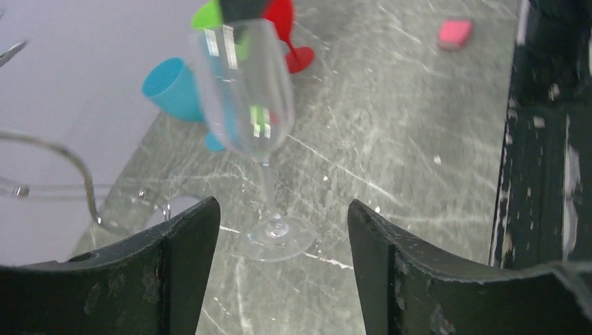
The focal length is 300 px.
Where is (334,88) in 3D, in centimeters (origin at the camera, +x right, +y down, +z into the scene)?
(7.1, -14.8, 55.0)

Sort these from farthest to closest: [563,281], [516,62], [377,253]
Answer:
[516,62], [377,253], [563,281]

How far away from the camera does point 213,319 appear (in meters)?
0.421

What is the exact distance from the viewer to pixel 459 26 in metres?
0.483

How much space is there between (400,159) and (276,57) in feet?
0.892

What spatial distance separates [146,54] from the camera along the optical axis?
2.278 ft

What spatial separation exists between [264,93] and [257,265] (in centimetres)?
29.1

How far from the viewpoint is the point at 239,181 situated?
0.528m

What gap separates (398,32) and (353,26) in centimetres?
10.1

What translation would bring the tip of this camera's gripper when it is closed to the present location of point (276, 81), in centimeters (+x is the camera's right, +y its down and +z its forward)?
(-0.8, -8.3, 7.6)

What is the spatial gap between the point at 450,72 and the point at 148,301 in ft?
1.701

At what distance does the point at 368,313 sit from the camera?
11.0cm

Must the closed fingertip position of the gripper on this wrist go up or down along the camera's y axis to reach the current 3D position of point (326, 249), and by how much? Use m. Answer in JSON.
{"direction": "down", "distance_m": 0.091}

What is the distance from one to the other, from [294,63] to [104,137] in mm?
437

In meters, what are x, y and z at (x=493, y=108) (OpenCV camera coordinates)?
(0.276, -0.085, 0.416)

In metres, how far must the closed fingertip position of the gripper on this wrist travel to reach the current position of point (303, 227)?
0.296

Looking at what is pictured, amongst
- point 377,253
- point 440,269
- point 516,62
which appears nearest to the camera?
point 440,269

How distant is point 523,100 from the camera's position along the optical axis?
0.403 metres

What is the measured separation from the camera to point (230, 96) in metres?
0.216

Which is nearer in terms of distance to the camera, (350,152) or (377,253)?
(377,253)

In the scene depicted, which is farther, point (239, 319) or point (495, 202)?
point (239, 319)

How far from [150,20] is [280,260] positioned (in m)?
0.628

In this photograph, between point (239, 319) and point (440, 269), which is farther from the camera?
point (239, 319)

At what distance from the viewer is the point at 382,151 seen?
44.9 centimetres

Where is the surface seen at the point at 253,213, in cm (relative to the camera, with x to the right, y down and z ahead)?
(-6.6, 7.1, 48.2)

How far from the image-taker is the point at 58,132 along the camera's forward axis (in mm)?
572

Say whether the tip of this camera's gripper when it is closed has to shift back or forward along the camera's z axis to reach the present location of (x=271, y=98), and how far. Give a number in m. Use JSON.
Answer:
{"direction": "forward", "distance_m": 0.075}
